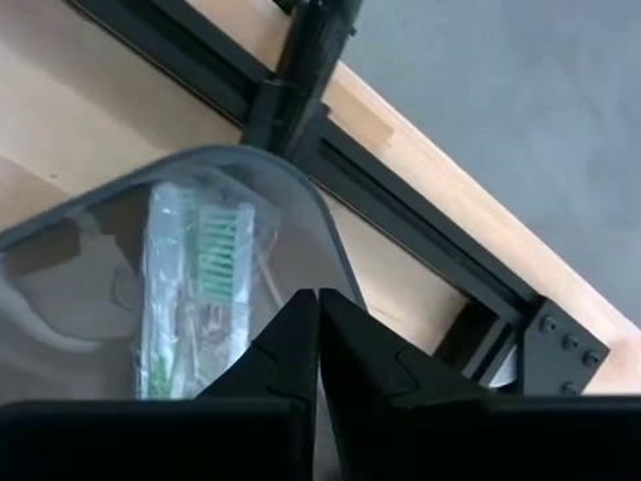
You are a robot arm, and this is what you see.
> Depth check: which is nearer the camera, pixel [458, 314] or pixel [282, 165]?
pixel [282, 165]
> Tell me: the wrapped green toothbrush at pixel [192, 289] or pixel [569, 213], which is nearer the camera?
the wrapped green toothbrush at pixel [192, 289]
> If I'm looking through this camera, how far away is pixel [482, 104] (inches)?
around 47.7in
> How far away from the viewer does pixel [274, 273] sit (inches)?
around 6.9in
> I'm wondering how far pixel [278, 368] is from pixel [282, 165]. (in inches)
around 3.7in
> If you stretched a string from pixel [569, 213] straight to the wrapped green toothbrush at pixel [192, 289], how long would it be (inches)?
around 59.4in
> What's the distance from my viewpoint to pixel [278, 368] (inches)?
around 2.6in
